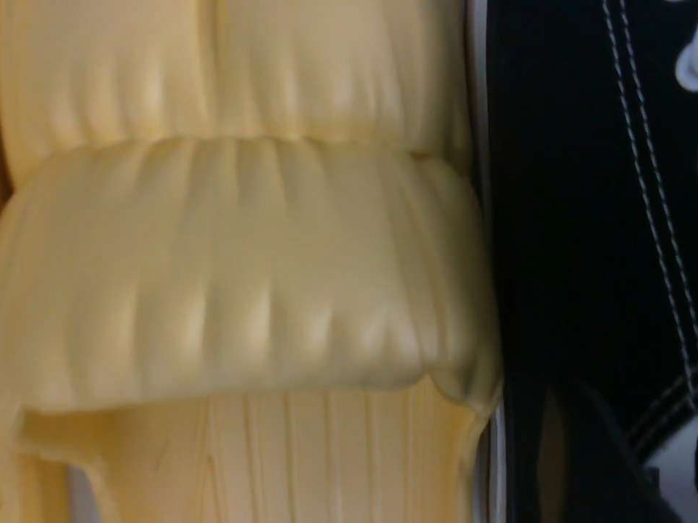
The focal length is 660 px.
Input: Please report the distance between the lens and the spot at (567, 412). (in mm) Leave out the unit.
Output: 100
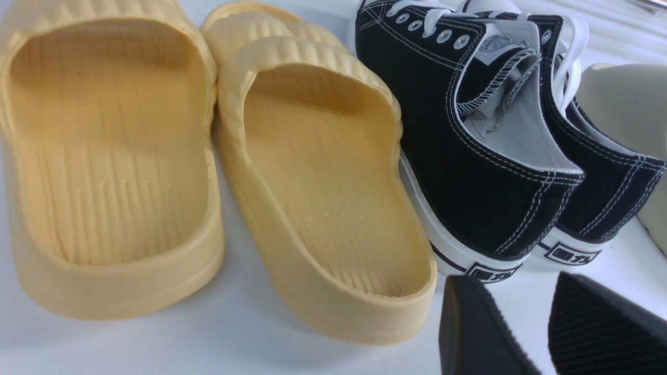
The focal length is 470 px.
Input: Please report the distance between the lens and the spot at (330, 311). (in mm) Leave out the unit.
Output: 189
